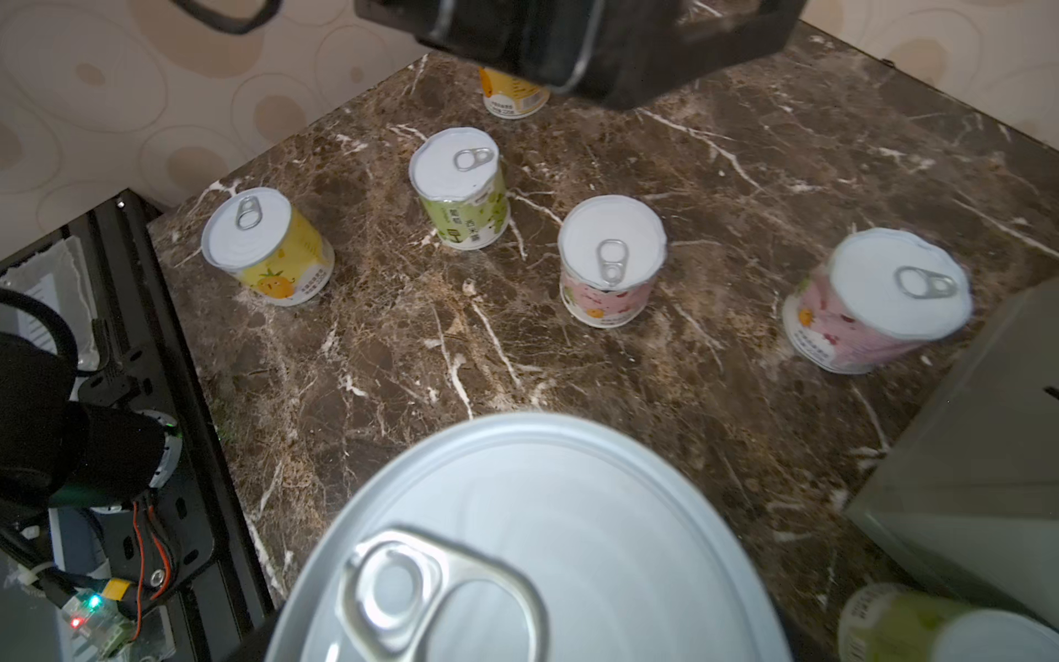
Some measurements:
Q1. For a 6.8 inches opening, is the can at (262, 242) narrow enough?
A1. yep

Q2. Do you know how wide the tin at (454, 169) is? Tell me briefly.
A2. About 2.7 inches.

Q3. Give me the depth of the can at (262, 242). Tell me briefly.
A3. 11.6 inches from the camera.

